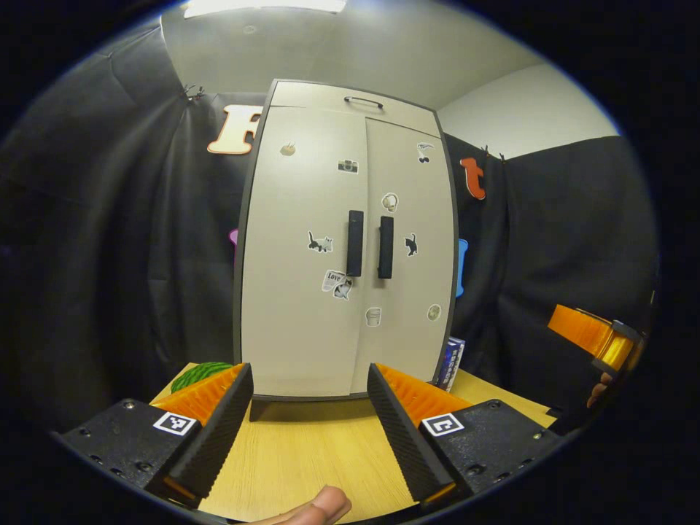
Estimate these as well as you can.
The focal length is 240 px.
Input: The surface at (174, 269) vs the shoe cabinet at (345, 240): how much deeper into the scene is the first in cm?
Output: Roughly 18.1 cm
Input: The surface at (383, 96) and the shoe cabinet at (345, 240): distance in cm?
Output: Roughly 54.3 cm
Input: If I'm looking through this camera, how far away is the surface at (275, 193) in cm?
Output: Roughly 43.0 cm
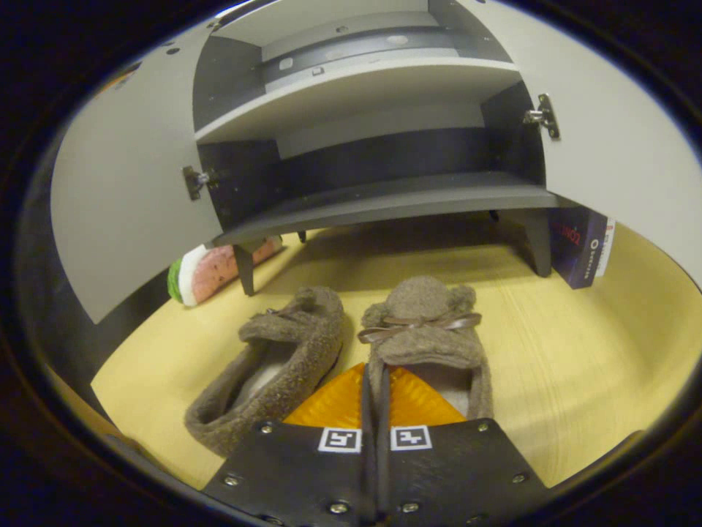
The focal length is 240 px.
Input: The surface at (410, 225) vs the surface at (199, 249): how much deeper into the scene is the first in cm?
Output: Roughly 10.4 cm
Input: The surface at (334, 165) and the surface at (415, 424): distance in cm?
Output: Roughly 52.0 cm
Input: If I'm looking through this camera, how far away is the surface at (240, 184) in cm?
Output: Roughly 38.5 cm
